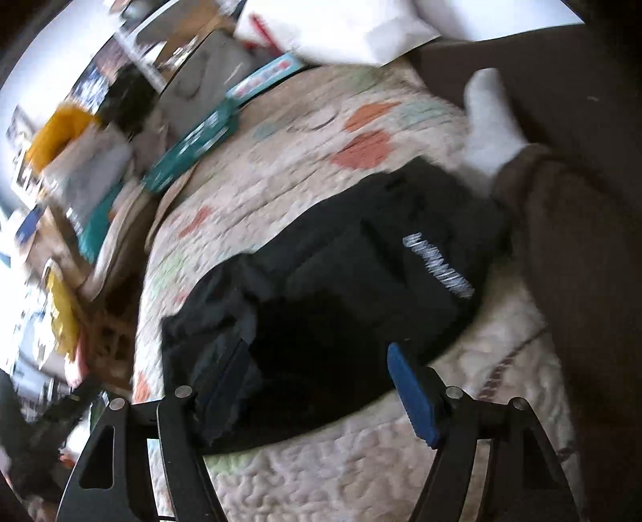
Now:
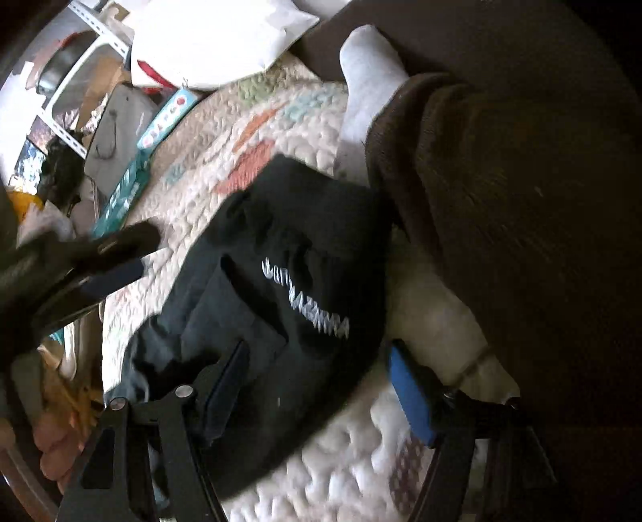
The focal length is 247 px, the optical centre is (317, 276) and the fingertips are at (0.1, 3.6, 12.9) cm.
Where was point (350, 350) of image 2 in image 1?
[462, 309]
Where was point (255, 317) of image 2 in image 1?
[386, 273]
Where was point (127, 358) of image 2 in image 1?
[202, 288]
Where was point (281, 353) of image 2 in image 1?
[406, 303]
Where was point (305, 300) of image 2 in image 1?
[447, 270]
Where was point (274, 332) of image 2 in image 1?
[401, 287]
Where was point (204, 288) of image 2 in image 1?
[330, 241]
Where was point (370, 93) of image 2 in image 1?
[495, 137]
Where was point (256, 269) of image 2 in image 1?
[393, 237]
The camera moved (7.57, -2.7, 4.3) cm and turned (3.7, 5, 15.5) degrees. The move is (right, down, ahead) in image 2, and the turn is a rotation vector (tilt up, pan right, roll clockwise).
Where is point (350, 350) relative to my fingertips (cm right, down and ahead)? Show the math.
Match in image 1: (462, 309)
Lens distortion: too large to triangulate
Depth ≈ 11.2 cm
Right of the camera ≈ 1.6 cm
Down from the camera ≈ 3.5 cm
Offset = (right, down, depth) - fingertips = (1.6, 3.5, 11.2) - (0.1, 3.6, 12.9) = (1.5, -0.1, -1.7) cm
Would closing now pinch that exact spot? yes
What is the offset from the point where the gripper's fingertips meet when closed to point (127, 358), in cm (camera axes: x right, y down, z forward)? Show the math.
Match in image 1: (202, 288)
Lens distortion: too large to triangulate
Depth ≈ 21.8 cm
Right of the camera ≈ -22.7 cm
Down from the camera ≈ 9.7 cm
Offset = (right, down, depth) - fingertips = (-22.7, 9.7, 21.8) - (0.1, 3.6, 12.9) = (-22.8, 6.1, 8.9) cm
Would closing now pinch that exact spot? no
